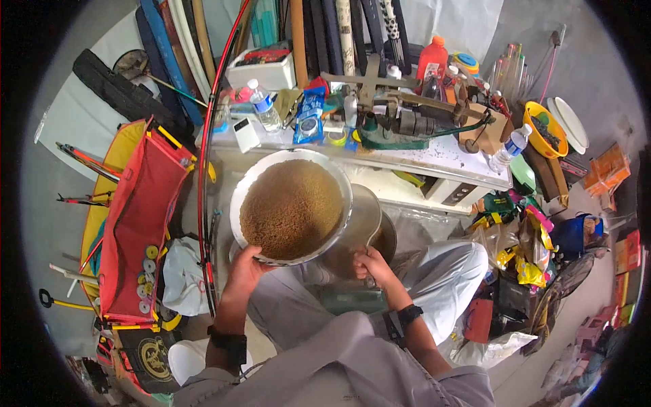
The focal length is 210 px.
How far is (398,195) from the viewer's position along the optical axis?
0.929 m

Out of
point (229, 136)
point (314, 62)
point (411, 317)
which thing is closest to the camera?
point (411, 317)

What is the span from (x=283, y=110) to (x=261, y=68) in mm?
211

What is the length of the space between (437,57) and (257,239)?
78.1 centimetres

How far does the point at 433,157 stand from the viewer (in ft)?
1.985

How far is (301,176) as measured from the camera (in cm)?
46.6

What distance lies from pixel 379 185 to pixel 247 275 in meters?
0.723

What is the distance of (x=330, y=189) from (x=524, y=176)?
0.807m

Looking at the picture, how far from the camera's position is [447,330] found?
412 millimetres

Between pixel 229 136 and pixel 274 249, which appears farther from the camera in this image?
pixel 229 136

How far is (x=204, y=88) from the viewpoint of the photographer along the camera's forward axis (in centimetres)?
97.4

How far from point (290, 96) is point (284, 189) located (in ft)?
1.350

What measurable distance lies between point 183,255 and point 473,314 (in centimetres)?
145.5

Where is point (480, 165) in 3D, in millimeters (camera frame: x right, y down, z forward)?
(490, -115, 577)

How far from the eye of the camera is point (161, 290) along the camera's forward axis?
72.3 cm

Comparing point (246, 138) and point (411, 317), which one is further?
point (246, 138)

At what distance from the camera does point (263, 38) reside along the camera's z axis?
0.783 meters

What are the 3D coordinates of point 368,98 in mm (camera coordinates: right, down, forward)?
(70, -230, 429)

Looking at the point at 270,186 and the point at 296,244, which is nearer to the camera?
the point at 296,244

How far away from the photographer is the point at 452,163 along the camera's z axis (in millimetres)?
593

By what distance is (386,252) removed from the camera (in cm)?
83.7

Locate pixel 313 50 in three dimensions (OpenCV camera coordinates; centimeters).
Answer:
(-8.6, -54.7, 61.5)

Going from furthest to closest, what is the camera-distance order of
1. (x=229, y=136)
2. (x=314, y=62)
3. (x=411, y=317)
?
(x=229, y=136) → (x=314, y=62) → (x=411, y=317)
